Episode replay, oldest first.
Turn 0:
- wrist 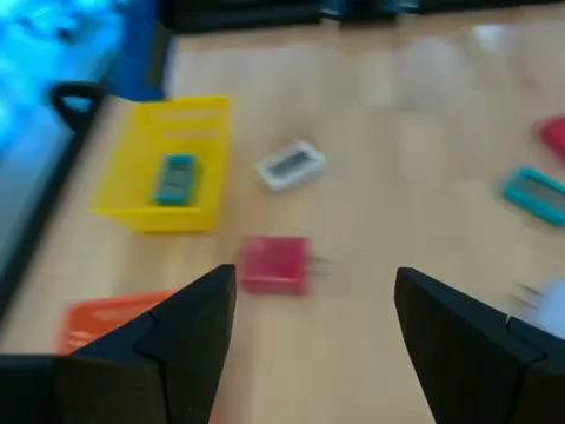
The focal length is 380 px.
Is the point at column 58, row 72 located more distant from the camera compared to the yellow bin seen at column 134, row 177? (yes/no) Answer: Yes
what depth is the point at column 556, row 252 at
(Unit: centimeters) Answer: 32.6 cm
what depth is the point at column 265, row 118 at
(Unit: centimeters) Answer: 46.9 cm
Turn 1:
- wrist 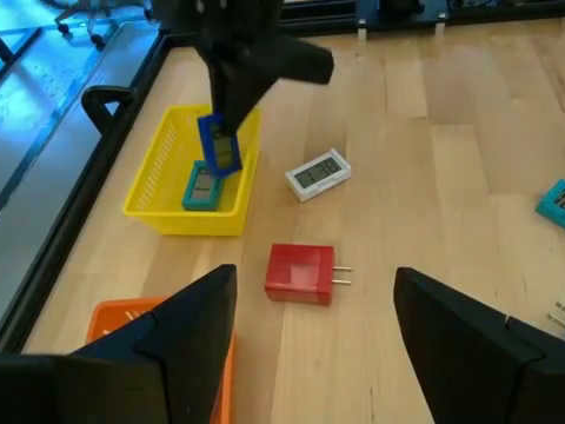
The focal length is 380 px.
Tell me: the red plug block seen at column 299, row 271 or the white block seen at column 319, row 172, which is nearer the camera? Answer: The red plug block
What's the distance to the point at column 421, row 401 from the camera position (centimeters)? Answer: 27.6 cm
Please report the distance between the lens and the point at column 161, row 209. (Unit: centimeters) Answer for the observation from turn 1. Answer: 40.3 cm
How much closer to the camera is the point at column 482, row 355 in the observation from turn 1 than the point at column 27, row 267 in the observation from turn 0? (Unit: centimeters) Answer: 31.5 cm
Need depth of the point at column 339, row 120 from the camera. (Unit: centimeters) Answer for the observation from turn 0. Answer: 45.0 cm
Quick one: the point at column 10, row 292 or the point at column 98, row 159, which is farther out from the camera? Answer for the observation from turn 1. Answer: The point at column 10, row 292
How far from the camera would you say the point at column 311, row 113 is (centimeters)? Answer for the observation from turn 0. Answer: 46.3 cm
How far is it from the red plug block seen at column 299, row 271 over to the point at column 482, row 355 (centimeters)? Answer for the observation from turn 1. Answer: 25.8 cm
